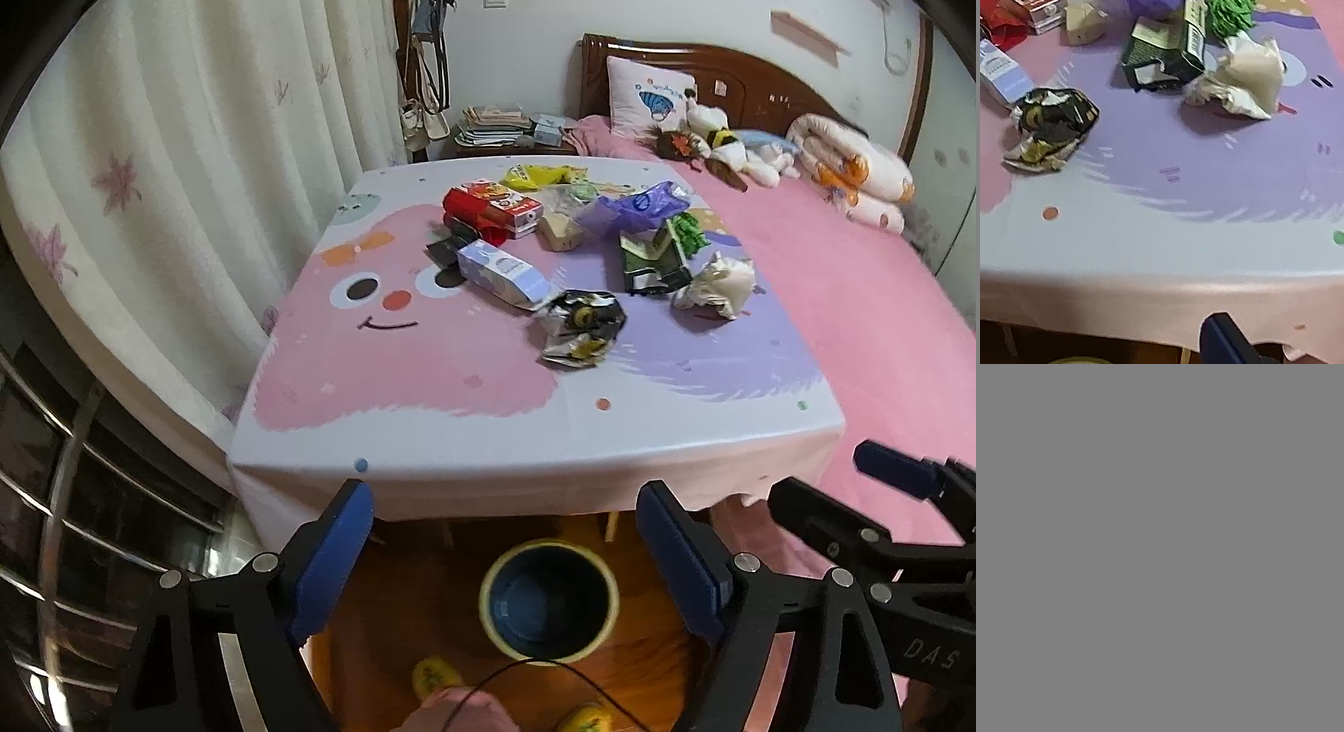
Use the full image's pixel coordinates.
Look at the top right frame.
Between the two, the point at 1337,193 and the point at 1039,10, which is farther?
the point at 1039,10

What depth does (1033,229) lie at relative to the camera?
299 mm

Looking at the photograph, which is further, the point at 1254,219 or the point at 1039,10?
the point at 1039,10

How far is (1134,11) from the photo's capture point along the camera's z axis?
16.17 inches

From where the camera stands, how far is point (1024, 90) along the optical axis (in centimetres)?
36.3

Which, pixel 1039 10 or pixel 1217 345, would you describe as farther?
pixel 1039 10

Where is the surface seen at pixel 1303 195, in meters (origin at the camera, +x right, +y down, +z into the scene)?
(0.117, 0.010, 0.315)

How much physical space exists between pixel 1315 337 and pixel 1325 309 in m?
0.058

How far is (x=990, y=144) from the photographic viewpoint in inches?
13.93

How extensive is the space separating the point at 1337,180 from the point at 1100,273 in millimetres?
211

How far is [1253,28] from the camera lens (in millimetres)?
462

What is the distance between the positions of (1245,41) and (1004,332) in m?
0.777

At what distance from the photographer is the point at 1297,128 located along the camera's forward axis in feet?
1.178

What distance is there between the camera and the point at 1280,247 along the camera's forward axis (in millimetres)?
289

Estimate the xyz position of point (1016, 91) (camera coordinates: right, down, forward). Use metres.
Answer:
(-0.136, -0.088, 0.360)

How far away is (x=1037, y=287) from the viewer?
11.30 inches

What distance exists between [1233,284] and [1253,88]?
16.3 centimetres
